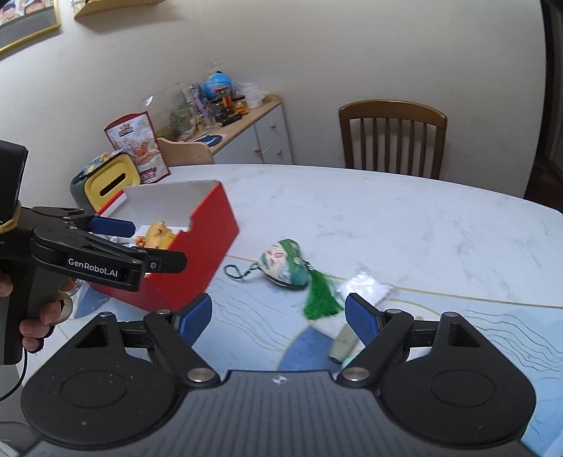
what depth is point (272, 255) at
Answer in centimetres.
36.1cm
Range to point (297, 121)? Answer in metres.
1.191m
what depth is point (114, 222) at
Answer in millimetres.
228mm
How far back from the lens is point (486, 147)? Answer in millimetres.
859mm
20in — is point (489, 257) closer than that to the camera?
Yes
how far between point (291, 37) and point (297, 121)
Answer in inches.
16.6in
